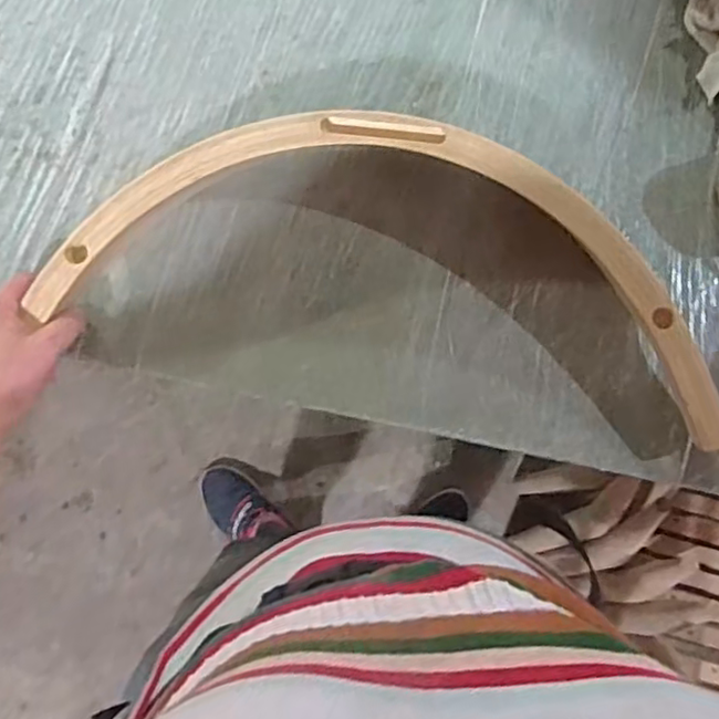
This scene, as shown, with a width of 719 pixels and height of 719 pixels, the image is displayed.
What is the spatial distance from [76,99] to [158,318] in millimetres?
213

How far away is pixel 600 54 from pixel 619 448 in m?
0.333

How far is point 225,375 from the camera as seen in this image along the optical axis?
546mm

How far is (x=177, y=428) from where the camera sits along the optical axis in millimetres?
1357

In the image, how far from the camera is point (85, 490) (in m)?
1.351

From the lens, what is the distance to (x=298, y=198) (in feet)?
1.822

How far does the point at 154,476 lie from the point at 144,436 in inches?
2.97

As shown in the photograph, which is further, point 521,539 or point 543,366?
point 521,539

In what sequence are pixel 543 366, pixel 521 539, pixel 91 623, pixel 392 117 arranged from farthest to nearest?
pixel 91 623, pixel 521 539, pixel 543 366, pixel 392 117

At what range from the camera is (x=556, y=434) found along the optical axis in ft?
1.719

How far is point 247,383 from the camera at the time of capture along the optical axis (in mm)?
546

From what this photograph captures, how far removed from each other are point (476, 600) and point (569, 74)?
43.2cm

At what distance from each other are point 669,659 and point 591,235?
0.594 meters

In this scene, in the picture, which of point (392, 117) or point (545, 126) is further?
point (545, 126)

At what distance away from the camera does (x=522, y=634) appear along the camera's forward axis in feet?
1.056

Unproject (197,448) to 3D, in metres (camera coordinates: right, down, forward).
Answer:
(-0.296, 0.149, 1.349)

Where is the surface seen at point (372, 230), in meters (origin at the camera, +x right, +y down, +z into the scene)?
(0.012, -0.109, 0.546)

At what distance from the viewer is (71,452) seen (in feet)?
4.535

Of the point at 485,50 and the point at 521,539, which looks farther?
the point at 521,539

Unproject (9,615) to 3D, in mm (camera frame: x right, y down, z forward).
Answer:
(-610, 427, 1362)

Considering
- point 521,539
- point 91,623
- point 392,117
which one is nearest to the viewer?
point 392,117

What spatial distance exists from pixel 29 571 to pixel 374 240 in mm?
1110

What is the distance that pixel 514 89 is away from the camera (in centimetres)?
54.9
